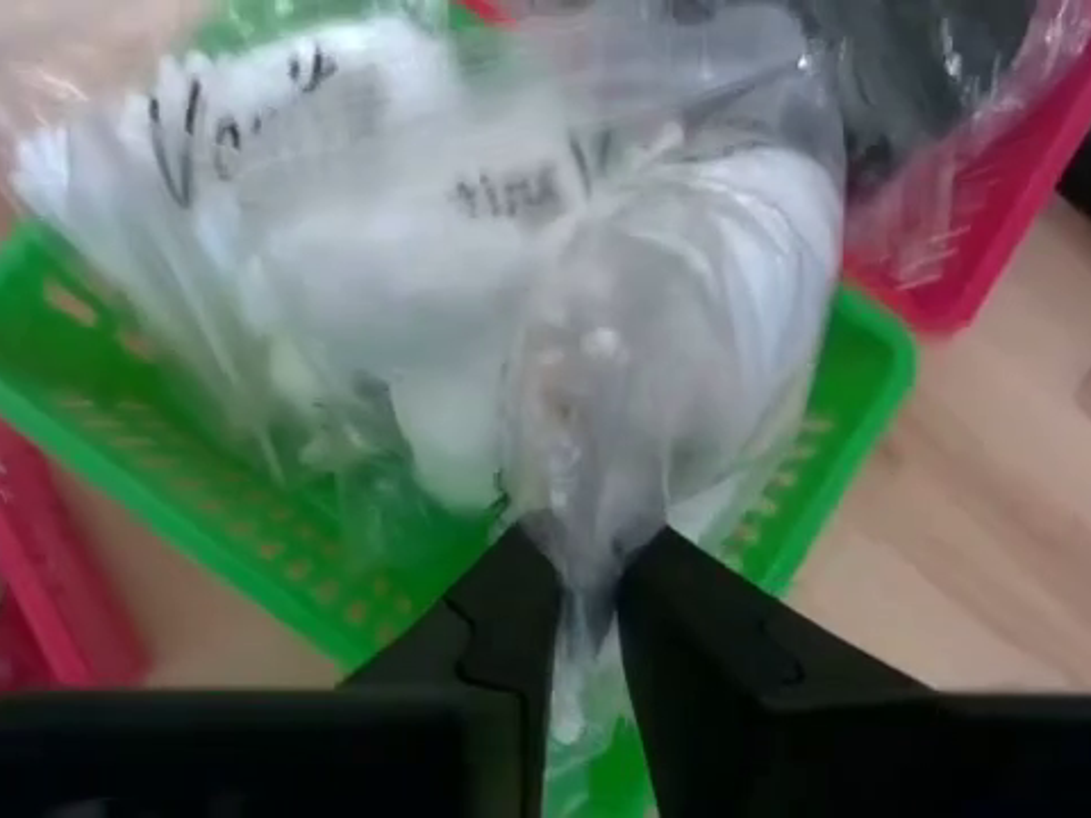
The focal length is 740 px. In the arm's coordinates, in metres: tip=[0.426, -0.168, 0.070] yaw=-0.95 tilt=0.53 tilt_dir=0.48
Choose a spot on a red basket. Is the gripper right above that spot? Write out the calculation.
Red basket: pixel (1008, 180)
Spot straight below the gripper: (588, 539)
Error right in the picture ≈ 0.097 m
Error up in the picture ≈ 0.076 m
Picture right, in the arm's axes = (cos(yaw), sin(yaw)) = (cos(-0.95), sin(-0.95)) = (0.582, -0.813)
Picture up, in the arm's axes = (-sin(yaw), cos(yaw)) = (0.813, 0.582)
Move = error right × picture right + error up × picture up = 0.097 × (0.582, -0.813) + 0.076 × (0.813, 0.582) = (0.118, -0.035) m
Goal = tip + move = (0.426, -0.168) + (0.118, -0.035) = (0.544, -0.203) m
Distance to move = √(0.118² + (-0.035)²) = 0.123 m
Lined up (within 0.02 m)? 0.123 ≥ 0.02, so no
